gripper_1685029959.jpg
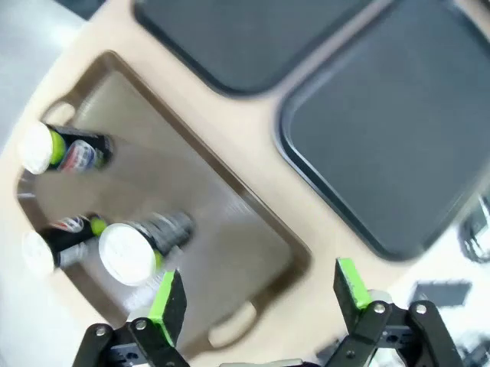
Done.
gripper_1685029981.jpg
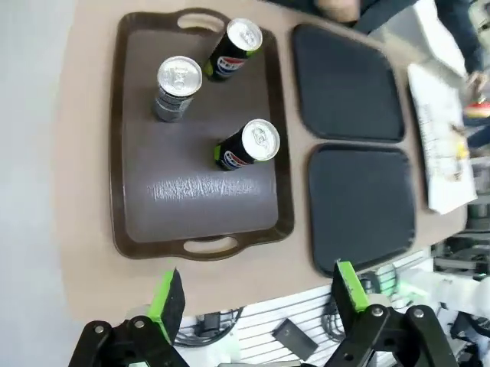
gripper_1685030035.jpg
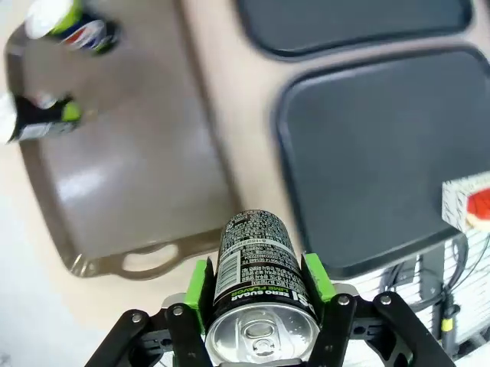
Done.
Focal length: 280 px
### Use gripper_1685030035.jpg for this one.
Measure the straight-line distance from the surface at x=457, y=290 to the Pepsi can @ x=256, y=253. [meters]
0.692 m

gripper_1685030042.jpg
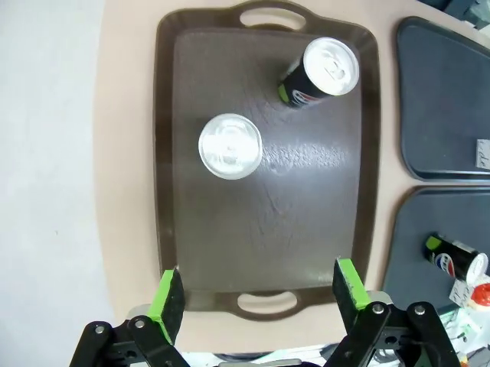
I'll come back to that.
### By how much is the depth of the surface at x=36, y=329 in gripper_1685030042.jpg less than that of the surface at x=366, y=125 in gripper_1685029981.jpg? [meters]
0.214 m

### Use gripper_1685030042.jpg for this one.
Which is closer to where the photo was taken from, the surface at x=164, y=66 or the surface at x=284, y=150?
the surface at x=164, y=66

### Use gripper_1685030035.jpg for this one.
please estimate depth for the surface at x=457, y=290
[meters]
0.535 m

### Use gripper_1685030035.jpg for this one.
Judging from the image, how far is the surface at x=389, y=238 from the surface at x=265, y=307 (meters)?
0.299 m

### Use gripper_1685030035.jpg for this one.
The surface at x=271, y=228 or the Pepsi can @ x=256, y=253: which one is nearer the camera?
the Pepsi can @ x=256, y=253

